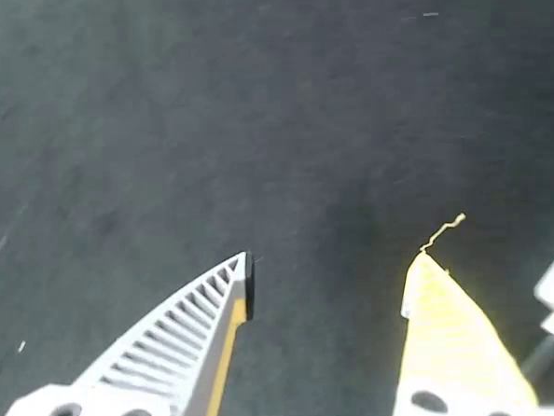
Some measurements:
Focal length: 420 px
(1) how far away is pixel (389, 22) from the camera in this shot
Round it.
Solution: 19 centimetres
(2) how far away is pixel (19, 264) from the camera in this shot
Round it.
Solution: 21 centimetres
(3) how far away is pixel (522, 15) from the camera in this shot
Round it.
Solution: 17 centimetres
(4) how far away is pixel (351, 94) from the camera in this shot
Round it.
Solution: 18 centimetres
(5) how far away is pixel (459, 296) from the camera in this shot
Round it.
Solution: 11 centimetres
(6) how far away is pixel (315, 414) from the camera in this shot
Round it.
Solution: 16 centimetres
